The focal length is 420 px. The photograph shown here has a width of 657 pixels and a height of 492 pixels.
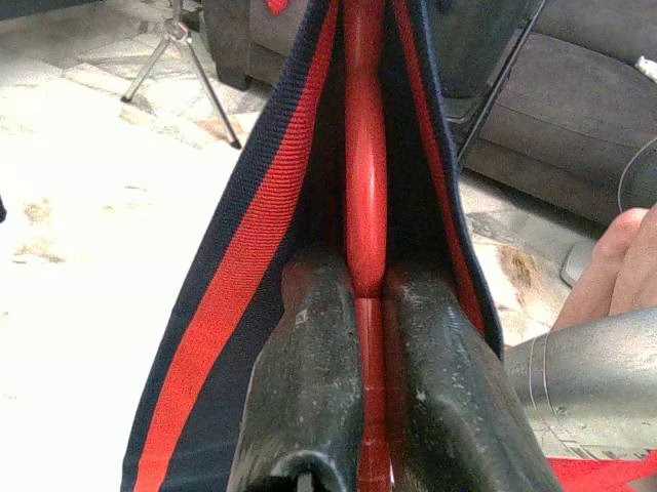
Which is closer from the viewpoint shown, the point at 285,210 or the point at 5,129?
the point at 285,210

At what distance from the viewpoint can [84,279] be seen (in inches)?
35.78

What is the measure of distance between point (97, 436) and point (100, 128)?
950 mm

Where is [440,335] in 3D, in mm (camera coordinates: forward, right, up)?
(61, 16, -13)

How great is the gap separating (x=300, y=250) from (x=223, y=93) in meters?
1.64

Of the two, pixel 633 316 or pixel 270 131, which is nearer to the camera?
pixel 270 131

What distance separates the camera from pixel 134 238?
1.01 meters

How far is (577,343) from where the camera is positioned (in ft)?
1.04

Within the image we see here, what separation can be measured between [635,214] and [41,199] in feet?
4.23

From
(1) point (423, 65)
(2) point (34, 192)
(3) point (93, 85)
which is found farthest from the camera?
(3) point (93, 85)

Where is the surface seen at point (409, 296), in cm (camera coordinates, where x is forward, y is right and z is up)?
(7.2, 1.3, -0.8)

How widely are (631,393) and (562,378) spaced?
44mm

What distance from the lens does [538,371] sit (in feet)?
1.08

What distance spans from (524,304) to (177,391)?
3.967 feet

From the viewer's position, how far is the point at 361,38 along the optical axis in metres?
0.07

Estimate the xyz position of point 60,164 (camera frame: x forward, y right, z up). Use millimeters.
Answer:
(1136, -748, 232)

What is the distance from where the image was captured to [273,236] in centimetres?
8.4

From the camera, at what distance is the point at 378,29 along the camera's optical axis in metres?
0.07

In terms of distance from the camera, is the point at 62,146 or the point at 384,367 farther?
the point at 62,146

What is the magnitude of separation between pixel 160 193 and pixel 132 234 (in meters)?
0.17

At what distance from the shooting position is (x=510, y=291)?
1189mm

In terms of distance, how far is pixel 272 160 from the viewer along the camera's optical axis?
0.08m

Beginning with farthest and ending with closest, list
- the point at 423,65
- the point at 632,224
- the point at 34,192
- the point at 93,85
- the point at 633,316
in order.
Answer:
the point at 93,85, the point at 34,192, the point at 632,224, the point at 633,316, the point at 423,65
